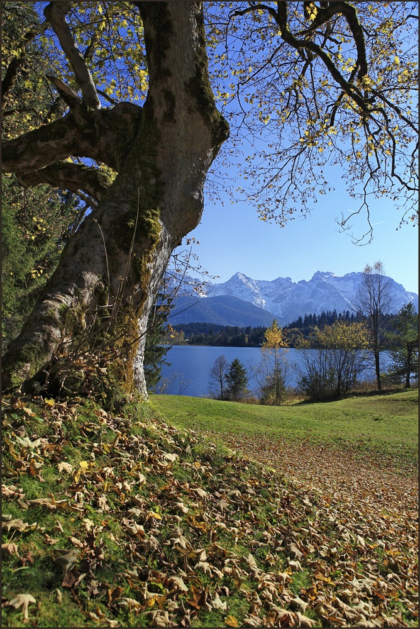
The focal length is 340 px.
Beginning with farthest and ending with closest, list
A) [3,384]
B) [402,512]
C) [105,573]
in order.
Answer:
1. [402,512]
2. [3,384]
3. [105,573]

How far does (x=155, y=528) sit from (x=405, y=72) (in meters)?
10.3

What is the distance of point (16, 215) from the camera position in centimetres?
1580

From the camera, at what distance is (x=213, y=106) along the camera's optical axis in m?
4.81

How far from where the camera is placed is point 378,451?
14.4 m

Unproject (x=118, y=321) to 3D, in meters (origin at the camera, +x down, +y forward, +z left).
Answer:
(0.08, 4.25, 1.14)

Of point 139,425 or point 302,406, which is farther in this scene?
point 302,406

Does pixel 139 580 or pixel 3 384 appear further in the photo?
pixel 3 384

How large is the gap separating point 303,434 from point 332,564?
566 inches

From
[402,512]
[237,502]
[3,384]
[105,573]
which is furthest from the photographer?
[402,512]

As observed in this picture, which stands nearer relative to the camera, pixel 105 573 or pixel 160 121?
pixel 105 573

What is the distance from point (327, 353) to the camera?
38875 mm

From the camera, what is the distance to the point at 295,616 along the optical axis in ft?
8.21

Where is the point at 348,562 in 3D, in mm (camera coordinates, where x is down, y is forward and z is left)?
(2637, 3645, -1478)

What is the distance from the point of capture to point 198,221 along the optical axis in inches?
206

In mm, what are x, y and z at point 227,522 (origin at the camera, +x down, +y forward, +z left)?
(2049, 3371, -177)

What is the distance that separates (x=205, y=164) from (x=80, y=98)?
7.49 ft

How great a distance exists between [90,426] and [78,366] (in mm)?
630

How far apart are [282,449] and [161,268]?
11.2 metres

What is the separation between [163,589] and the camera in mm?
2293

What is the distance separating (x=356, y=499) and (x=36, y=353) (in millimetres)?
6801

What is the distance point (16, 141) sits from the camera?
5.47 meters

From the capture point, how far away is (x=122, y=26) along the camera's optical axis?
7.28 m
